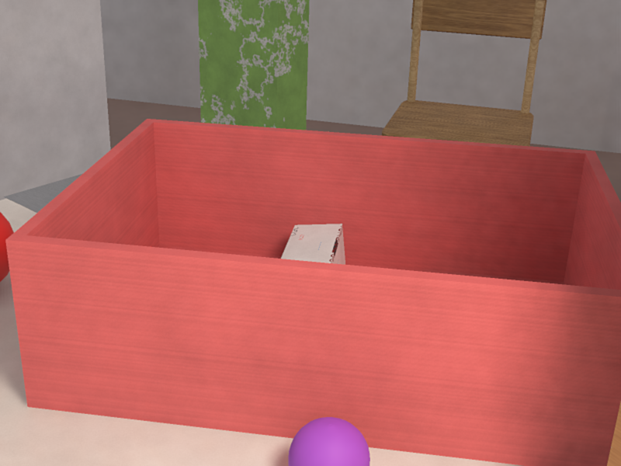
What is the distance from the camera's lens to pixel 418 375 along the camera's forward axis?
0.498 m

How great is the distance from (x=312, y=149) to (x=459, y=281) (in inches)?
10.95

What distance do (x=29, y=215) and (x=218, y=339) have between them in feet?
1.338

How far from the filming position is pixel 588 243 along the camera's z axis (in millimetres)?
643

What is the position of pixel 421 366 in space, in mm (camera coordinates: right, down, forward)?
(65, 78, 495)

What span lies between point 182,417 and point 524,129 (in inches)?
88.40

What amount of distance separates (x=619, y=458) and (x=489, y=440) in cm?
12.4

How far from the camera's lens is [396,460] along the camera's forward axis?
51.4cm

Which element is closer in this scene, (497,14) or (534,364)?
(534,364)

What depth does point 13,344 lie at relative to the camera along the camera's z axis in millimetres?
621

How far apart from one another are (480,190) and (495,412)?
255 millimetres

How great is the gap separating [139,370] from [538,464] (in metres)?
0.251

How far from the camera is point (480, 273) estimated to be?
74.0 centimetres

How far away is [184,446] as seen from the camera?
52.1 cm

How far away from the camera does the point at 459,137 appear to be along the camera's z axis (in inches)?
99.13

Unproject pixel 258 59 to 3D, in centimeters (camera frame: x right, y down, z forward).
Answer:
(-12.5, -42.0, 204.6)

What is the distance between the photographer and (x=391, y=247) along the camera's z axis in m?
0.743

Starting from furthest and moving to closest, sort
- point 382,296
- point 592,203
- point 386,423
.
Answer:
point 592,203 > point 386,423 > point 382,296

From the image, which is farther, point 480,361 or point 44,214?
point 44,214

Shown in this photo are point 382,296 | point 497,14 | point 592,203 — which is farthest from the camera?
point 497,14

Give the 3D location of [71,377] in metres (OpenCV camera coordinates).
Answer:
(-0.152, 0.092, 0.537)

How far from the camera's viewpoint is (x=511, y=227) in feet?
2.359
